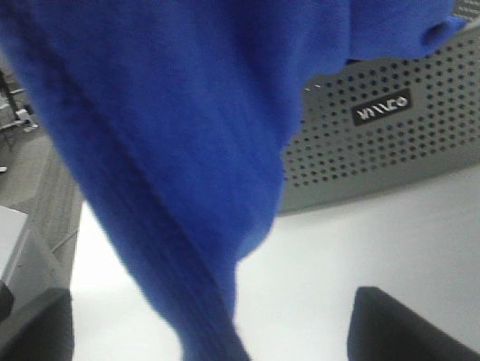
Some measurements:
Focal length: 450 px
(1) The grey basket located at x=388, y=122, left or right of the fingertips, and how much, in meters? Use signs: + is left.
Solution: -0.159
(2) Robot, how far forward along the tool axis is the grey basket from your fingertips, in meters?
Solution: 0.287
